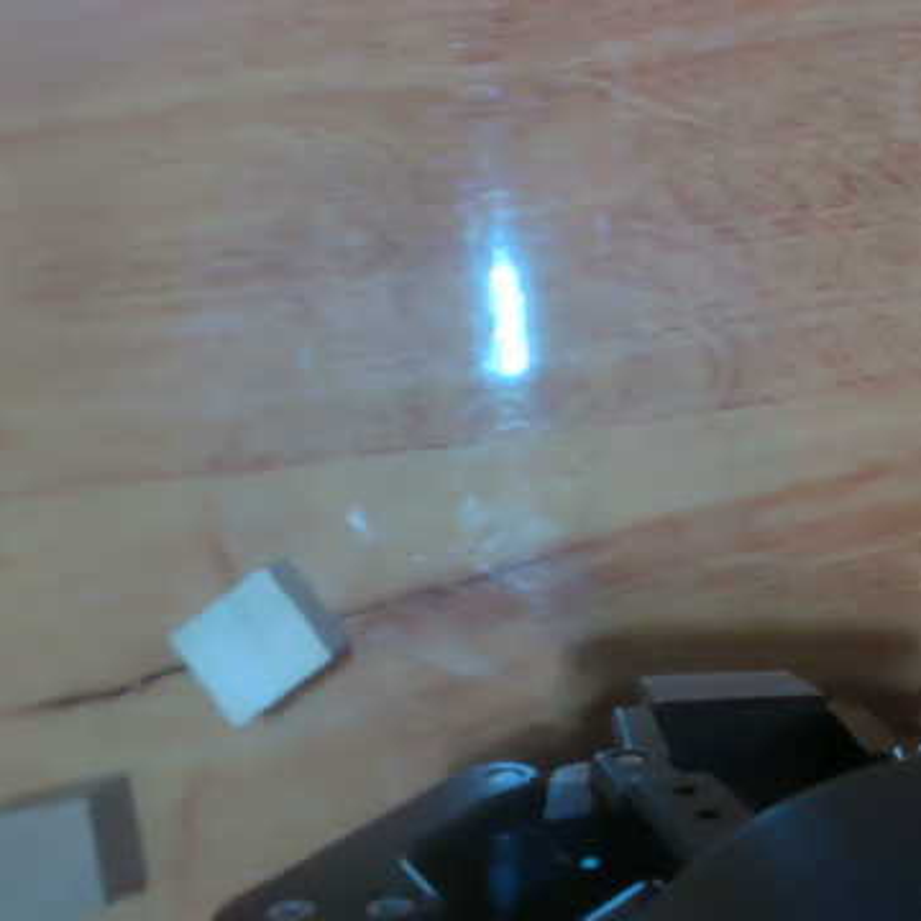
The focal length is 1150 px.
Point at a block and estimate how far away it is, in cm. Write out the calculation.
Position in the image: (264, 638)
Endpoints: (203, 684), (315, 599)
Size in the image = √((315 − 203)² + (684 − 599)²) = 141 px
True size ≈ 3.5 cm
Distance = focal length × true size / size in the image = 1150 × 3.5 / 141 = 28.5 cm
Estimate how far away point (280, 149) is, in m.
0.326
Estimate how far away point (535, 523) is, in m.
0.326
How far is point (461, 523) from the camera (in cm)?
32.6
